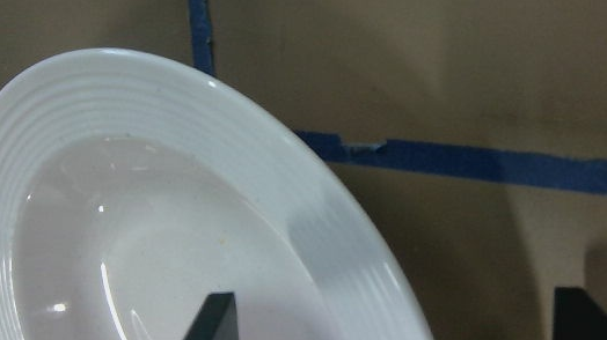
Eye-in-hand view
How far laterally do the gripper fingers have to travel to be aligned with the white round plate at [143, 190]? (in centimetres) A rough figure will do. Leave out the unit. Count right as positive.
-9
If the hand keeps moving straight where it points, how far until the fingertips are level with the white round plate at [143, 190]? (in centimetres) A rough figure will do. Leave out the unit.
4
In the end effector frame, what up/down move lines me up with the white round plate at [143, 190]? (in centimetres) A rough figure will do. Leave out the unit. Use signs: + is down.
-2
